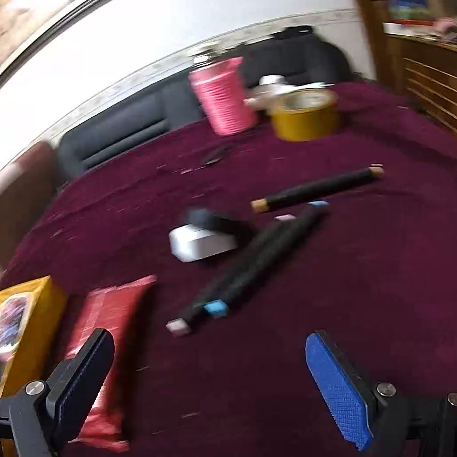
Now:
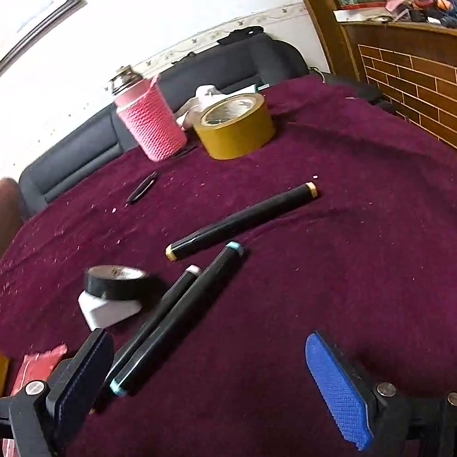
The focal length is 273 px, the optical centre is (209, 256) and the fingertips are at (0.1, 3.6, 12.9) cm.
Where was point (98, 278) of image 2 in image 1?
[205, 212]
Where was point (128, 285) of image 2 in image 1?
[231, 222]
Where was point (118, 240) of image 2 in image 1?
[196, 195]
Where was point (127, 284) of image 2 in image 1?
[226, 222]
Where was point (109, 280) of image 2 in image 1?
[213, 216]
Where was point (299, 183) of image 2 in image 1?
[367, 165]
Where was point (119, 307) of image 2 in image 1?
[221, 239]
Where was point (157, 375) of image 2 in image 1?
[252, 302]
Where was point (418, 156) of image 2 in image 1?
out of view
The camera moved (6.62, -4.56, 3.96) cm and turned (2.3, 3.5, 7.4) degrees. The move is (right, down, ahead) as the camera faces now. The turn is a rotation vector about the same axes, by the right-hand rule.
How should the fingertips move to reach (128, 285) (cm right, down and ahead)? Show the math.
In image 1: (231, 222)
Lens distortion: small
Corrected for the turn = (231, 222) rotated by (-2.3, -3.5, -7.4) degrees = (210, 232)
Shift in x = 210 − 128 = 82 px
Pixels from centre = 210 − 209 = 1 px
Depth = (focal length × move right − pixels from centre × move ahead) / shift = (273 × 6.62 − 1 × 3.96) / 82 = (1807.26 − 3.96) / 82 = 1803.3 / 82 = 22.0 cm
Right of the camera ≈ -6.8 cm
Down from the camera ≈ 2.4 cm
From the fingertips = (right, down, depth) − fingertips = (-6.8, 2.4, 22.0) − (0.1, 3.6, 12.9) = (-6.9, -1.2, 9.1) cm
Is that point where the fingertips would close? no
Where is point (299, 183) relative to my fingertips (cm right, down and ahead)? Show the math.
In image 1: (367, 165)
Lens distortion: too large to triangulate
Estimated depth ≈ 25.1 cm
Right of the camera ≈ 8.8 cm
Down from the camera ≈ -7.3 cm
From the fingertips = (right, down, depth) − fingertips = (8.8, -7.3, 25.1) − (0.1, 3.6, 12.9) = (8.7, -10.9, 12.2) cm
Is that point where the fingertips would close? no
